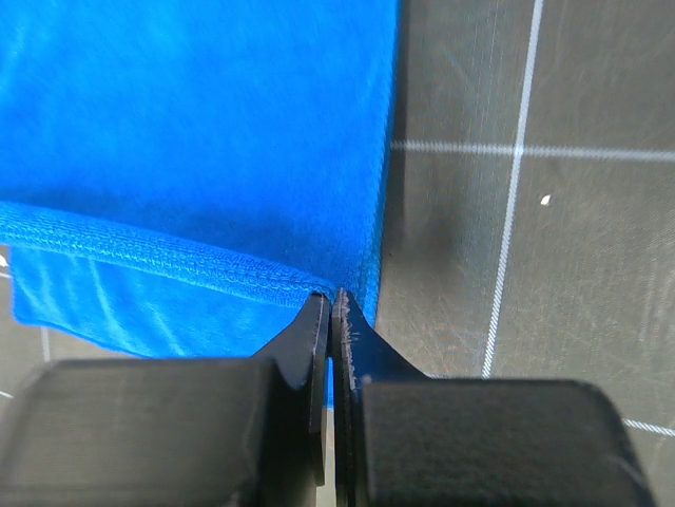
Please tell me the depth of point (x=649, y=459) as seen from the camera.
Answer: Point (x=649, y=459) sits about 17.1 centimetres away.
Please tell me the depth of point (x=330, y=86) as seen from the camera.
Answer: Point (x=330, y=86) sits about 19.2 centimetres away.
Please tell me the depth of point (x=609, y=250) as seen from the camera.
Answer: Point (x=609, y=250) sits about 16.4 centimetres away.
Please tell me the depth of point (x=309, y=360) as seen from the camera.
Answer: Point (x=309, y=360) sits about 8.4 centimetres away.
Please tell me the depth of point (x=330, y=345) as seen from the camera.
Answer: Point (x=330, y=345) sits about 10.1 centimetres away.
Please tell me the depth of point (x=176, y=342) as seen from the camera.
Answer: Point (x=176, y=342) sits about 25.7 centimetres away.
